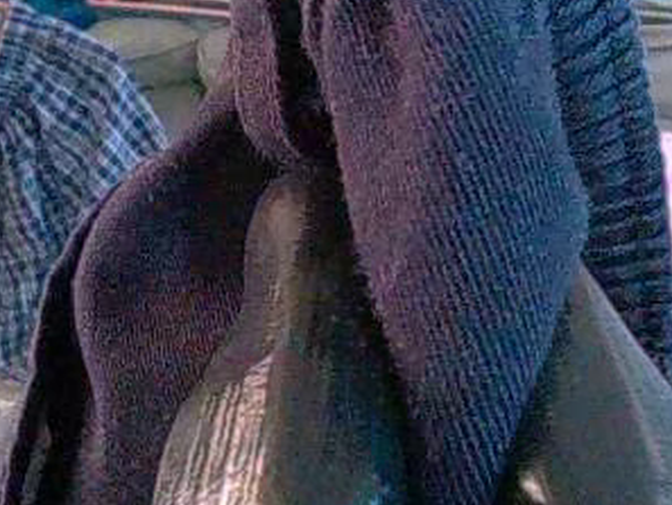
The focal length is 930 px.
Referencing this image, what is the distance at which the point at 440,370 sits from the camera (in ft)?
0.19

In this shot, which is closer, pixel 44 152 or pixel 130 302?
pixel 130 302

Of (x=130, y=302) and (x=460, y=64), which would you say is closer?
(x=460, y=64)

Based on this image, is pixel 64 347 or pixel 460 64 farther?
pixel 64 347

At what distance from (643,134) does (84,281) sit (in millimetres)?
70

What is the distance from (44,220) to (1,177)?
0.05m

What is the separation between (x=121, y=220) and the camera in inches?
4.09

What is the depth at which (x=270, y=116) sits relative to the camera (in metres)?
0.08

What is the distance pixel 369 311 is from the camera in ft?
0.21

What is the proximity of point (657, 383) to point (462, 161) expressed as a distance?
0.81 inches

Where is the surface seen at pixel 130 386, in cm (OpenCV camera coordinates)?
(-2.3, 1.5, 10.2)

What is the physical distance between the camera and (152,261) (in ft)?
0.34

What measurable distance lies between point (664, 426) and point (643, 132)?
0.06 metres

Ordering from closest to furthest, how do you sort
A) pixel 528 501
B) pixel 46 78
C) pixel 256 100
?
pixel 528 501 < pixel 256 100 < pixel 46 78

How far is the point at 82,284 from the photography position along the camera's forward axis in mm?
105

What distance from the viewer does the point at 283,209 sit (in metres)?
0.07

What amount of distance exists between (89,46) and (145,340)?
2.440 ft

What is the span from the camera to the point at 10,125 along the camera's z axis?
0.80 m

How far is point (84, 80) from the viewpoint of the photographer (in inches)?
31.70

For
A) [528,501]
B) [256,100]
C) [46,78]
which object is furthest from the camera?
[46,78]

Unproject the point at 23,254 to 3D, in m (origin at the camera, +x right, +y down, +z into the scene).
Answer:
(-0.284, 0.001, 0.831)

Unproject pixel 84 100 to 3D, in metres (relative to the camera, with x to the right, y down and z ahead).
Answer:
(-0.227, -0.137, 0.812)
